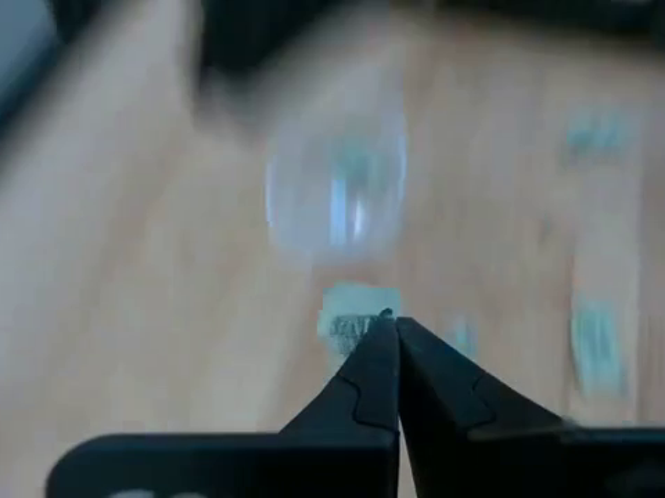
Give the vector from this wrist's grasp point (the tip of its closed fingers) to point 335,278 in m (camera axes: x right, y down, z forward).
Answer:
(-0.011, 0.002, 0.227)

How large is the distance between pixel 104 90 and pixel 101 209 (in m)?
0.138

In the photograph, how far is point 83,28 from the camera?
47.0 cm

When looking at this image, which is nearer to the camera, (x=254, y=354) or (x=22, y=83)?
(x=254, y=354)

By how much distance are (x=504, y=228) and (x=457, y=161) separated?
73 millimetres

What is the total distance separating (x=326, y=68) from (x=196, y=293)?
0.250 m

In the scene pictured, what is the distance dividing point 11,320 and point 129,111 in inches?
8.15

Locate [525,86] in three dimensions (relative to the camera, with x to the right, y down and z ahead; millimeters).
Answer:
(181, -153, 414)

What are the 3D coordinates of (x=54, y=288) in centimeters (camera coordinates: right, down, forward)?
(-21.0, 3.0, 34.4)

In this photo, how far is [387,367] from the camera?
77 millimetres

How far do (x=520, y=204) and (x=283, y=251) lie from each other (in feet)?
0.633

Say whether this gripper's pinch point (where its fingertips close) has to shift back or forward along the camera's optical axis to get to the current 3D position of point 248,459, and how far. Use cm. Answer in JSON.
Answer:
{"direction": "back", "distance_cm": 7.3}

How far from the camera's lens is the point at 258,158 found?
0.391 m

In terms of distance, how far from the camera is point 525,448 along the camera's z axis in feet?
0.136

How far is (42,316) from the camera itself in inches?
13.15

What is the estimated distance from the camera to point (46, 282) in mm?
346

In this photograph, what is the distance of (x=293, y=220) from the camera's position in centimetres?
36.0

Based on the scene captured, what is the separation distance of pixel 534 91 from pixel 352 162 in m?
0.188

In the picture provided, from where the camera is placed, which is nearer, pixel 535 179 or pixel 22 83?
pixel 535 179

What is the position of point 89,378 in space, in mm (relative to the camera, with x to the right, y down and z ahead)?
(-167, 89, 311)

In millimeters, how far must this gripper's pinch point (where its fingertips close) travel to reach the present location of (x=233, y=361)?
226

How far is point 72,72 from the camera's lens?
17.72 inches

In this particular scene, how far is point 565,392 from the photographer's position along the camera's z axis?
0.947 ft

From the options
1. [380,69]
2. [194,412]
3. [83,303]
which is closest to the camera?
[194,412]

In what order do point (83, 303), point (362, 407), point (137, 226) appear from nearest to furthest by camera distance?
point (362, 407)
point (83, 303)
point (137, 226)

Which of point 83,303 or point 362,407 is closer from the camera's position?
point 362,407

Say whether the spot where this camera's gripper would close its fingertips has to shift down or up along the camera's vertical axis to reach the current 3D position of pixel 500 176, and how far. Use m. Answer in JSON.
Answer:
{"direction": "up", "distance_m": 0.081}
